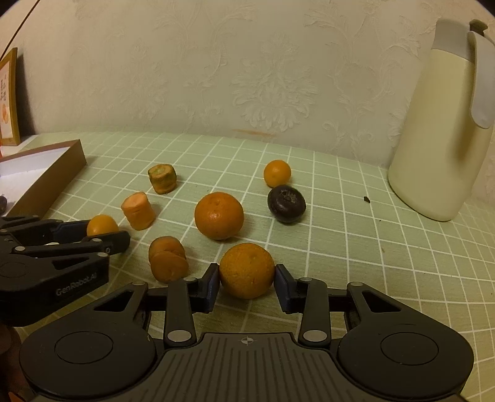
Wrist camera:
A sideways reach starts at the dark fruit near 286,201 and ends at the smaller orange near 102,224. Which image direction is that, right or left?
Answer: left
Should someone behind the camera, looking the same way, grab the smaller orange near 102,224 with their left or right hand to avoid reaching across their body?
Answer: left
